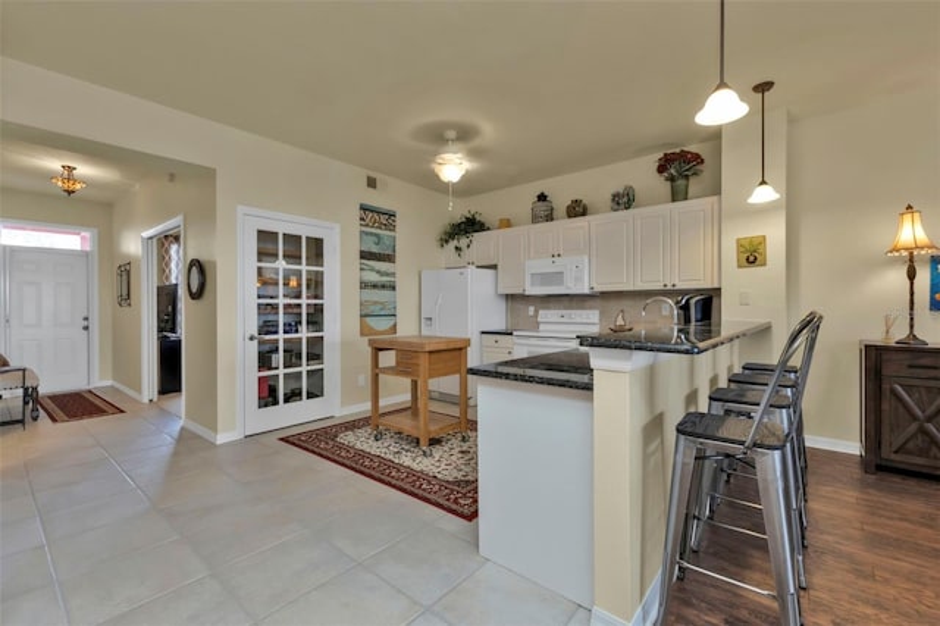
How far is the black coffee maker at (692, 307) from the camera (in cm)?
315.2
